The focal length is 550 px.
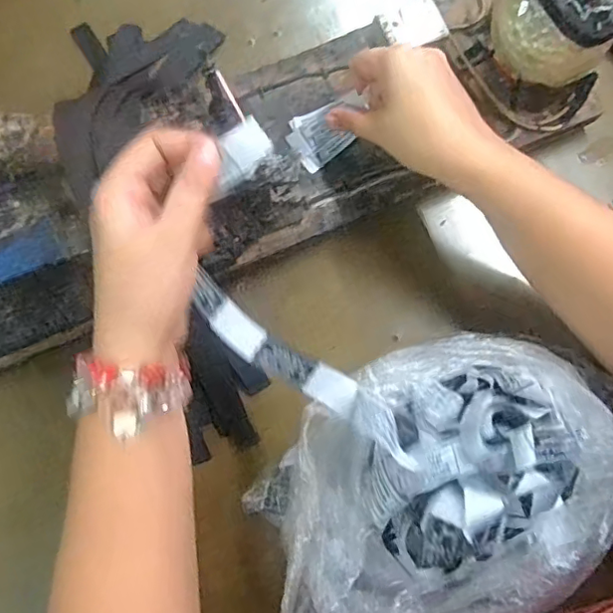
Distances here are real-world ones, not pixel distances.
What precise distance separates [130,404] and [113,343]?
3.1cm

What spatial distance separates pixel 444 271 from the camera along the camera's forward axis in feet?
1.415

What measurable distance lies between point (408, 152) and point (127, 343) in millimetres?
211

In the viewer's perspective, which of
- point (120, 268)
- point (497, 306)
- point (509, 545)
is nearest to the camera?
point (120, 268)

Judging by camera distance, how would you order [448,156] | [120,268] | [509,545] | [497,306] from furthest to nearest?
[497,306] > [448,156] > [509,545] > [120,268]

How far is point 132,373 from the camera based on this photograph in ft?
0.892

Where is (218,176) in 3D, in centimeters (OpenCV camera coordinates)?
(-4.4, -6.5, 28.3)

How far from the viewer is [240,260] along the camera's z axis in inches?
16.05

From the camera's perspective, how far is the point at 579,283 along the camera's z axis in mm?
337

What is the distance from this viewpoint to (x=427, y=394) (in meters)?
0.293

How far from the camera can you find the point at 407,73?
350 mm

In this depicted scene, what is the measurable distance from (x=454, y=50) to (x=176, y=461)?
36.8 centimetres

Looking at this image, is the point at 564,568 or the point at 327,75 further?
the point at 327,75

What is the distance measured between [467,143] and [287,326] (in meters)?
0.188

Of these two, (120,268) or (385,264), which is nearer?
(120,268)

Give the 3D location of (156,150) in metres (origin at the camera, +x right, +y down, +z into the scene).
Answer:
(-0.076, -0.079, 0.285)

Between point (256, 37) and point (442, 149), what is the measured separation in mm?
235

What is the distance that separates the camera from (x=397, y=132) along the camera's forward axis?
358 millimetres

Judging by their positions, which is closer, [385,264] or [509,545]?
[509,545]

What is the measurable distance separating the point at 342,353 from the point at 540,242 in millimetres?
168

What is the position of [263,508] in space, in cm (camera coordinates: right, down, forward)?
(-3.0, 14.0, 37.9)

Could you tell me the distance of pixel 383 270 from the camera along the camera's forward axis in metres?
0.425

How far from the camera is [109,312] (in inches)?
10.74
